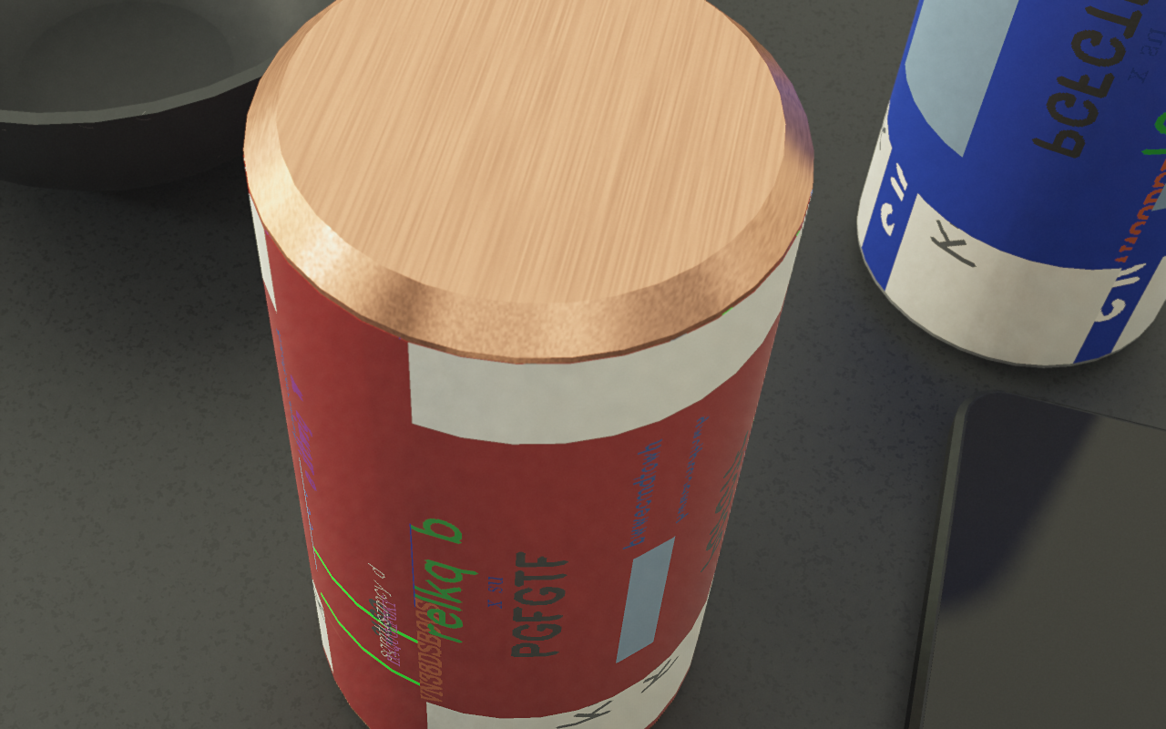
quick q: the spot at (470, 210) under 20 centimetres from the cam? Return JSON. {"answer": true}
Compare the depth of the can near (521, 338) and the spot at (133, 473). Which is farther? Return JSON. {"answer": "spot at (133, 473)"}
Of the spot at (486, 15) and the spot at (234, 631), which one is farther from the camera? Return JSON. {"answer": "spot at (234, 631)"}
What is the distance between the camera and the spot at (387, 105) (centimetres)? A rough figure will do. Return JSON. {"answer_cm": 17}
